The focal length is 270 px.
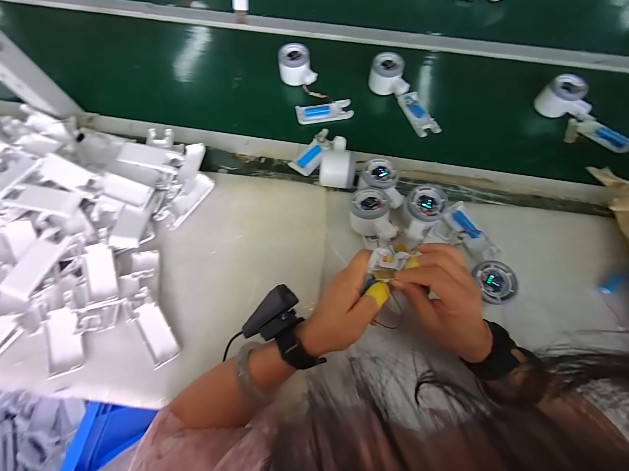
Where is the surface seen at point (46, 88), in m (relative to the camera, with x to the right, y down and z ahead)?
(-0.446, -0.244, 0.449)

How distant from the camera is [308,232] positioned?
0.44m

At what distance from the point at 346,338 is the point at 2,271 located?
48.1cm

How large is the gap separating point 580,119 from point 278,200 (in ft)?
1.91

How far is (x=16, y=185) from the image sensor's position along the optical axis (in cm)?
42.3

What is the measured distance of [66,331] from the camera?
1.222 feet

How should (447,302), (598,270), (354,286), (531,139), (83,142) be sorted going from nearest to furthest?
1. (447,302)
2. (354,286)
3. (598,270)
4. (83,142)
5. (531,139)

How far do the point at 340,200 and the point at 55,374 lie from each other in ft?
1.50

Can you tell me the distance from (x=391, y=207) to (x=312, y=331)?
232mm

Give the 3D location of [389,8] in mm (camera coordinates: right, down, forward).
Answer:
(228, -692, 823)

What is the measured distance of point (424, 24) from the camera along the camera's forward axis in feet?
2.56

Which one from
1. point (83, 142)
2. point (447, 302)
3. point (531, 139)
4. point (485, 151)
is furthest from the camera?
point (485, 151)

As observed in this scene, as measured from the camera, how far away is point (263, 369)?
298mm

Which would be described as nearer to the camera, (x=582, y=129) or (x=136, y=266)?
(x=136, y=266)

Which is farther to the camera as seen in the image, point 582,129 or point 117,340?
point 582,129

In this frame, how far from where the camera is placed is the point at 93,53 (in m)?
0.61

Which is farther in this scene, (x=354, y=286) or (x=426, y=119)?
(x=426, y=119)

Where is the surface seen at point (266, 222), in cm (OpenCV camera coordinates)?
(-8.1, -2.1, 45.1)

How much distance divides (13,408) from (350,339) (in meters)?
0.70

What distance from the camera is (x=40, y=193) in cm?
40.6

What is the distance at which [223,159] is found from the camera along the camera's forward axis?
481mm

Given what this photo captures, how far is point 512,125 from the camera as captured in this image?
1.853 ft

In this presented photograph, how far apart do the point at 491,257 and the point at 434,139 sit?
228 mm
